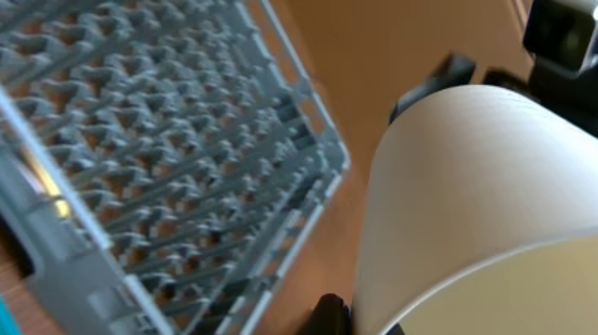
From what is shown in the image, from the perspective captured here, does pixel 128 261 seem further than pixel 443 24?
No

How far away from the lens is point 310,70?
1.068m

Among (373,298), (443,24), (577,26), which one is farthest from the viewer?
(443,24)

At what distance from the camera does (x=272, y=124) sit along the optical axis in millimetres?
800

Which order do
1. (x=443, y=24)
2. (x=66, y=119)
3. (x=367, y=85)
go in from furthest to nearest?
1. (x=367, y=85)
2. (x=443, y=24)
3. (x=66, y=119)

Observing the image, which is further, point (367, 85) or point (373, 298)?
point (367, 85)

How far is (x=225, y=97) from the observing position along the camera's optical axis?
0.727m

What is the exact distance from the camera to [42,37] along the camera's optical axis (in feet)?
1.685

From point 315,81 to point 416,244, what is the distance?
3.361 feet

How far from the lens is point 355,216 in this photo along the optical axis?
39.64 inches

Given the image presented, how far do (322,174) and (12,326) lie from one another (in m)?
0.489

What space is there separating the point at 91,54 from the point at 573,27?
1.636 feet

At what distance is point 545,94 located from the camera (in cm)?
28.7

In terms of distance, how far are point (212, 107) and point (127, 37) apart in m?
0.144

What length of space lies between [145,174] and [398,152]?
0.501 metres

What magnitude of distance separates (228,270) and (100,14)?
351 mm

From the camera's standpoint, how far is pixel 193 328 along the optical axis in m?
0.566

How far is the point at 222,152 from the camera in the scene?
689 millimetres

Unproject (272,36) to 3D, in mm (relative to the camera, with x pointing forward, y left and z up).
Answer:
(798, 42, 216)

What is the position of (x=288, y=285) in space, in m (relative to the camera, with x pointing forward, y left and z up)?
(0.759, 0.014, -0.180)

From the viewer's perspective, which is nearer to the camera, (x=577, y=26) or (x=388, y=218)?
(x=388, y=218)

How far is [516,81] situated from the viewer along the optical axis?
309 millimetres

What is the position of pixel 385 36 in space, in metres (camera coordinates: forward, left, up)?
(1.002, -0.184, 0.278)
